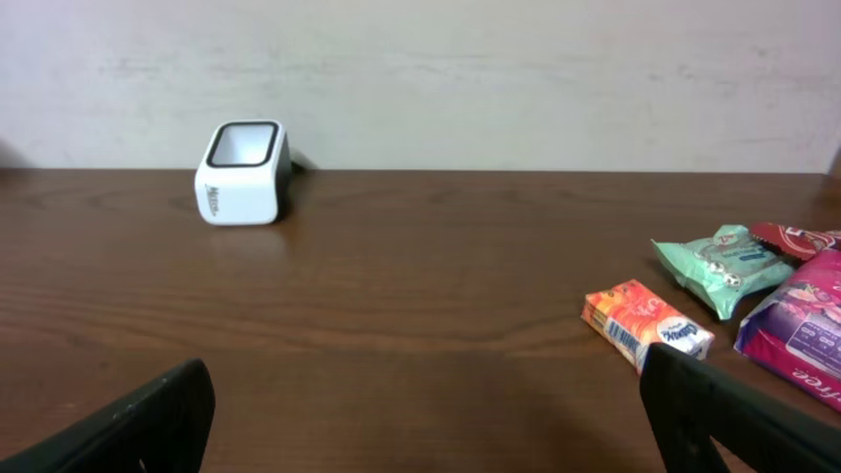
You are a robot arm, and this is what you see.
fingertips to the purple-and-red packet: 316mm.
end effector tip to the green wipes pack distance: 367mm.
